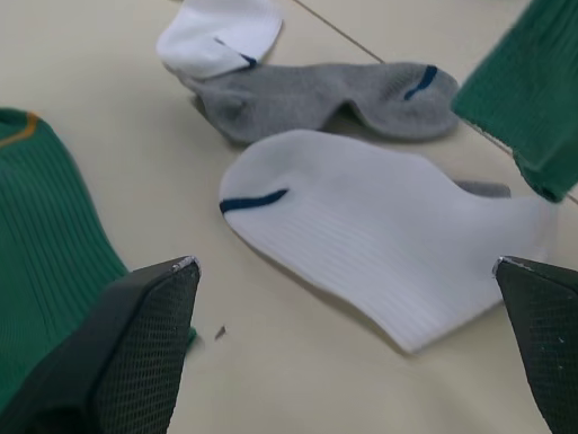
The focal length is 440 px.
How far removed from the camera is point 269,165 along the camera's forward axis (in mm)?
267

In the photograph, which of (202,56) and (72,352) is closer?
(72,352)

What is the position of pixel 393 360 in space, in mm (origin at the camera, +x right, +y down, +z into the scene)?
(47, 64, 195)

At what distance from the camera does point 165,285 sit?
8.3 centimetres

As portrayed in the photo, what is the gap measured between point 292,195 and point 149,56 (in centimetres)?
17.6

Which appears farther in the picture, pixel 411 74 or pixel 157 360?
pixel 411 74

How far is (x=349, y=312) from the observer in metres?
0.210

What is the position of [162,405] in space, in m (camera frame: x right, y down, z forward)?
(-0.023, 0.034, 0.080)

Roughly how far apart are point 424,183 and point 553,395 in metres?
0.182

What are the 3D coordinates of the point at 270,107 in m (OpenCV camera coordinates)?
(-0.012, -0.073, 0.299)

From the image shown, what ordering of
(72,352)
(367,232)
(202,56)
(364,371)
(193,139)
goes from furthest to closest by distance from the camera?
(202,56), (193,139), (367,232), (364,371), (72,352)

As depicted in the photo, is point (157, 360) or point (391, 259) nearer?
point (157, 360)

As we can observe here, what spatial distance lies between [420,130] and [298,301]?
0.523ft

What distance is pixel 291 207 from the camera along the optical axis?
0.809ft

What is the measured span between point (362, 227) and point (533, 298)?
0.149 m

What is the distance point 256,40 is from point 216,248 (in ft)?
0.654

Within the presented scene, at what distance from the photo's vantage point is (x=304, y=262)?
0.227 metres

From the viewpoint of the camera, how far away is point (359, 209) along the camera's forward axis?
24.2 cm

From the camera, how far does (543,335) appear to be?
0.266 feet

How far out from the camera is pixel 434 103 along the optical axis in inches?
12.47

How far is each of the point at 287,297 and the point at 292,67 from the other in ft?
0.631

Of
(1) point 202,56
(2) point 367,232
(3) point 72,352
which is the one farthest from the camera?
(1) point 202,56

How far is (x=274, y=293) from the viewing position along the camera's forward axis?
215 millimetres
